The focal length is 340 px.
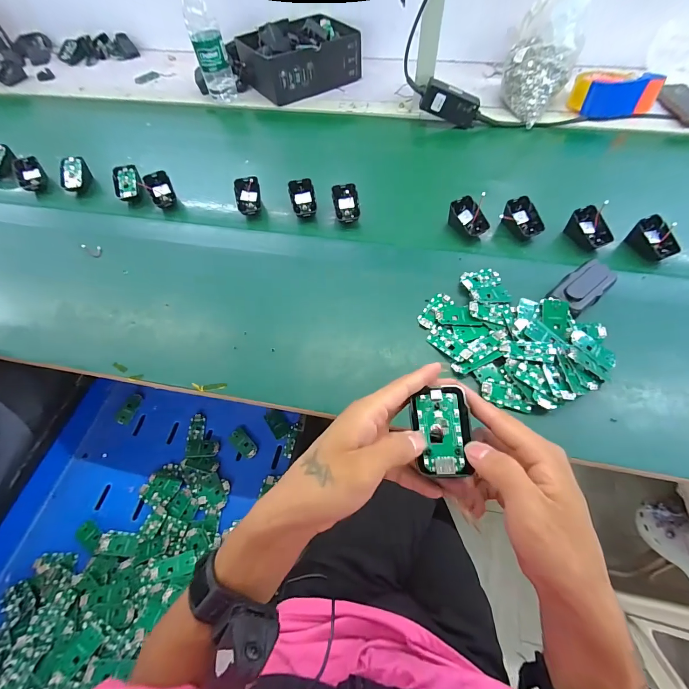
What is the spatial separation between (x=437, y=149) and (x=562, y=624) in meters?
0.875

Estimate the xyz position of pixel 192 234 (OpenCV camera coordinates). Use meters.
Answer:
(-0.272, -0.197, 0.612)

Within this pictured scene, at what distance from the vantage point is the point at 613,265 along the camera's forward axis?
1.875 feet

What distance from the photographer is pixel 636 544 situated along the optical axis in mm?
897

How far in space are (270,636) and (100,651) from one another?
1.489 feet

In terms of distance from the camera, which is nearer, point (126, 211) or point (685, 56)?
point (126, 211)

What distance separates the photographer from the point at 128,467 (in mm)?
640

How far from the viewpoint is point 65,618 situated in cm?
50.2

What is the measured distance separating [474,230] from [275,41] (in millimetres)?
663

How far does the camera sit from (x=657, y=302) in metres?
0.545

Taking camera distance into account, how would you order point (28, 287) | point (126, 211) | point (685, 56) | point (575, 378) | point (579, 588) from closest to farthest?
1. point (579, 588)
2. point (575, 378)
3. point (28, 287)
4. point (126, 211)
5. point (685, 56)

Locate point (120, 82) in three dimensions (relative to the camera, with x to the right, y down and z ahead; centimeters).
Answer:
(-60.4, -70.7, 93.3)

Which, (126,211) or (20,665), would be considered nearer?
(20,665)

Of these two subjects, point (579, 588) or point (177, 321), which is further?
point (177, 321)

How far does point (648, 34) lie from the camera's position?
127.5 centimetres

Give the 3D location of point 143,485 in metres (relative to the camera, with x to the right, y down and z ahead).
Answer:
(-0.370, 0.261, 0.621)

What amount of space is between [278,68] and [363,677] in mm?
1050

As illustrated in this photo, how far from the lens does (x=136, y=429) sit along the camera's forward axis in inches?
26.51

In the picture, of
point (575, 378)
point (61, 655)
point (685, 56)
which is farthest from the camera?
point (685, 56)

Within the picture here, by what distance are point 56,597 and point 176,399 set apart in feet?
1.117

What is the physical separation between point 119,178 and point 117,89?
477 millimetres

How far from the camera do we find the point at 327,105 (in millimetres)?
795

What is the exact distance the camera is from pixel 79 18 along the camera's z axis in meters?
1.039
